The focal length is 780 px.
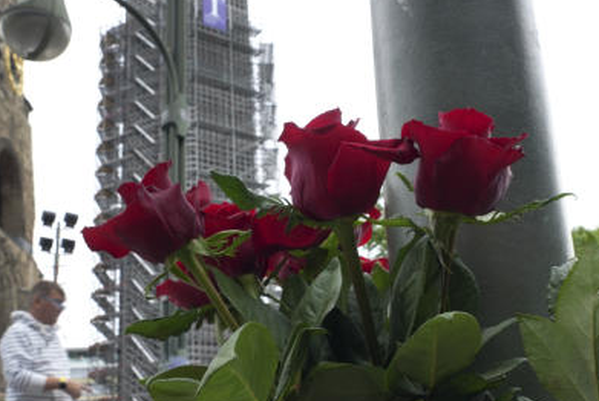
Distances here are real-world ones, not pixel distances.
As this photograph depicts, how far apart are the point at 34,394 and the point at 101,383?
48.9 meters

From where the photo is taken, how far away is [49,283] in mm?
4572

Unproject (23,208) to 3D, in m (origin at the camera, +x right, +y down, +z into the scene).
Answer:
(-14.17, 0.45, 39.15)

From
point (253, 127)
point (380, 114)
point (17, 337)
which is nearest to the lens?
point (380, 114)

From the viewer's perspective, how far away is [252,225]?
915 millimetres

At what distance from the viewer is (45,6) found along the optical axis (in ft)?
17.3

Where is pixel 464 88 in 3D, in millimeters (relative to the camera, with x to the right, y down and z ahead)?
(222, -151, 1075)

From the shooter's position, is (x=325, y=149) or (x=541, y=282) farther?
(x=541, y=282)

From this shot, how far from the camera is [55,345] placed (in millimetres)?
4514

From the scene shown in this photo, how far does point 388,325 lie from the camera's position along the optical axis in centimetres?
85

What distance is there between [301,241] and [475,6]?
45 cm

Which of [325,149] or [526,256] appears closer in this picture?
[325,149]

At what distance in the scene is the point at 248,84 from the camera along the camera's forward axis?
237 ft

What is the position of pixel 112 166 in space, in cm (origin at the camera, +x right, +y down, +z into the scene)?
(-1583, -288, 6495)

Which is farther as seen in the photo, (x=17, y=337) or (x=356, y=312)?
(x=17, y=337)

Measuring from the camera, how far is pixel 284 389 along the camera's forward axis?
2.16ft

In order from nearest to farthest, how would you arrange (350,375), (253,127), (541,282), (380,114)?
(350,375)
(541,282)
(380,114)
(253,127)

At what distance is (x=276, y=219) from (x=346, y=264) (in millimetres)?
105

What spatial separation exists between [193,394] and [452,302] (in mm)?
297

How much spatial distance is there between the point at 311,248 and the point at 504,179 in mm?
253

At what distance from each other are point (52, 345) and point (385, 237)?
3.83m

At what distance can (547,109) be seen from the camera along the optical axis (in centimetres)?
112

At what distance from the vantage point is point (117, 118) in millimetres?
65868
